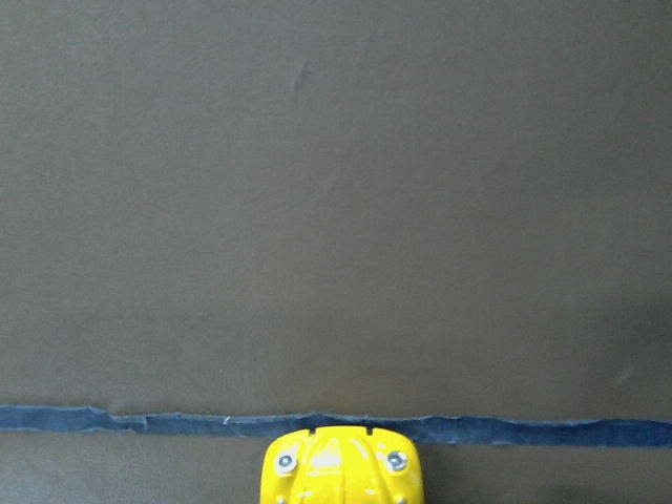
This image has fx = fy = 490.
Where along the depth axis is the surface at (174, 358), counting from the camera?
15.4cm
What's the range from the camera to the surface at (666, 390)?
15.0cm
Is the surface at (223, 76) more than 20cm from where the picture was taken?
nope
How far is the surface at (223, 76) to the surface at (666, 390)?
16.3cm
